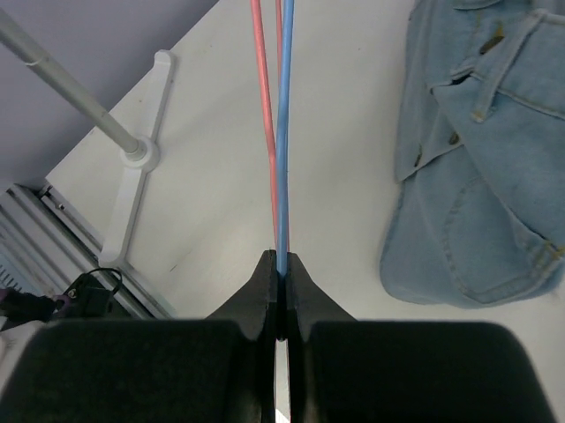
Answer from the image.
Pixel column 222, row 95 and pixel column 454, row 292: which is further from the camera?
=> pixel column 222, row 95
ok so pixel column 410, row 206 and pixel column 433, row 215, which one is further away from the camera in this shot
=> pixel column 410, row 206
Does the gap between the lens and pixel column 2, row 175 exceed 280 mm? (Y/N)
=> Y
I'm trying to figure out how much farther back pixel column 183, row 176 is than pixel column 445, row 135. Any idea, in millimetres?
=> 199
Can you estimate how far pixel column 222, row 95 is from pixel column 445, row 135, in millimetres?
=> 377
